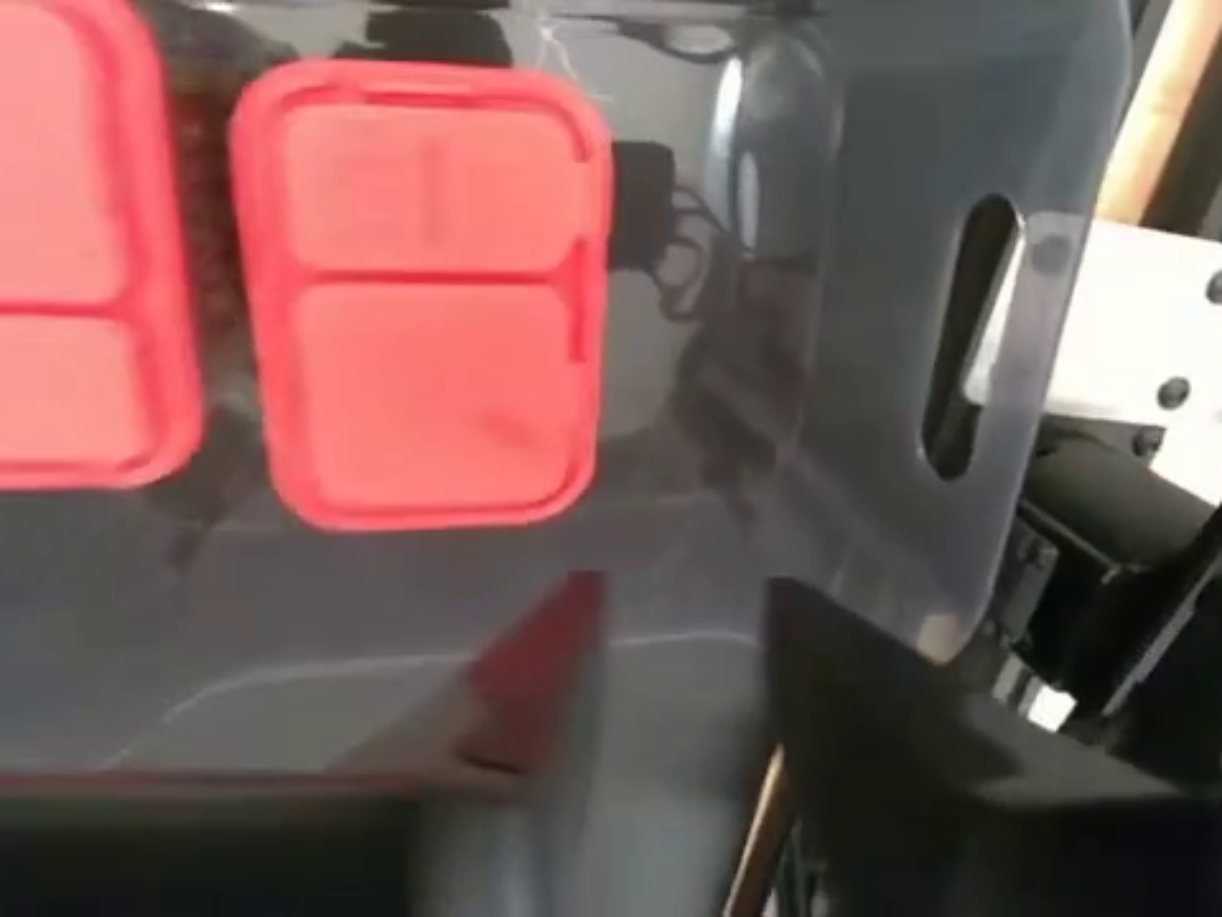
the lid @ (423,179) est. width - 5cm
